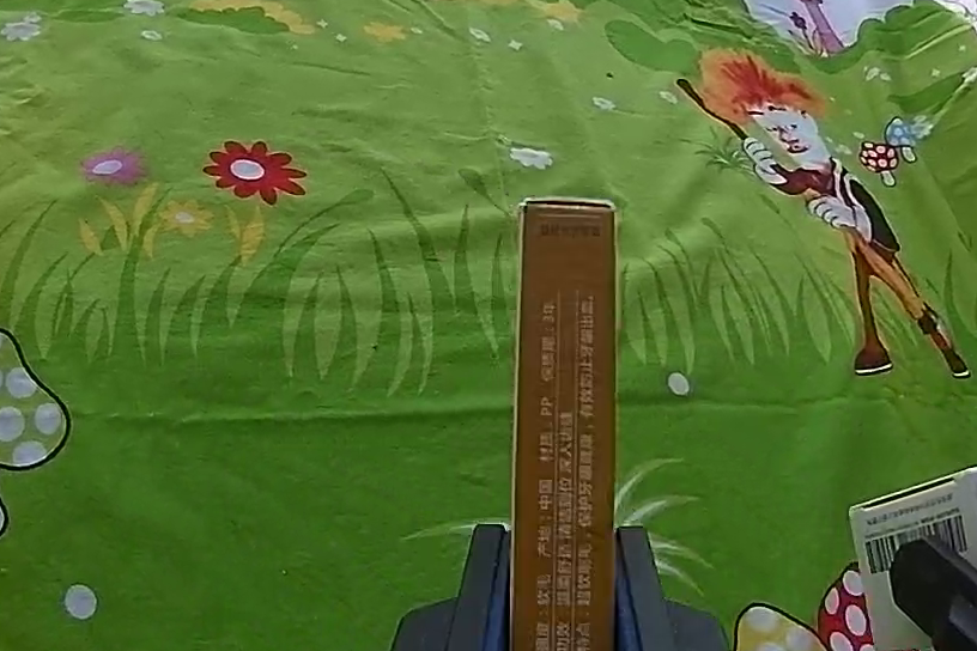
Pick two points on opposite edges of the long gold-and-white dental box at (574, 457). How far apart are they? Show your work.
True span ~ 1.5 cm
Opposite edges: (514, 456), (614, 459)
Span in the image = sqrt((614 - 514)**2 + (459 - 456)**2) = 100 px
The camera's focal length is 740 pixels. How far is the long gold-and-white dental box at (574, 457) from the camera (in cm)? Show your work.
Depth = focal length * true span / span in the image = 740 * 1.5 / 100 = 11.1 cm
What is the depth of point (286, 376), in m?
0.232
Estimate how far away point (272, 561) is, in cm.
20.1
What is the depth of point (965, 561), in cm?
13.9
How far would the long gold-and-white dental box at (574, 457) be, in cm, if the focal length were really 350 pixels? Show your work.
Depth = focal length * true span / span in the image = 350 * 1.5 / 100 = 5.2 cm
